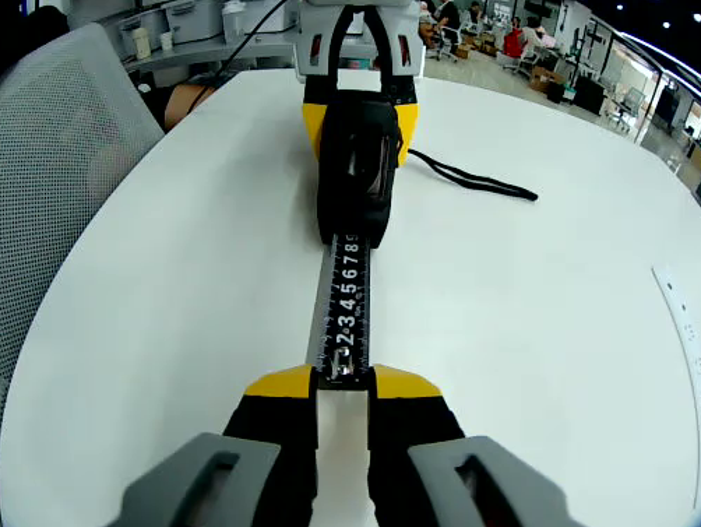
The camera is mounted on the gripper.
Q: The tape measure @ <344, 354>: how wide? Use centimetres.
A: The width of the tape measure @ <344, 354> is 2.2 cm.
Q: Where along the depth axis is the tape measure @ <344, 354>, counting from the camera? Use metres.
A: The distance from the camera to the tape measure @ <344, 354> is 0.126 m.
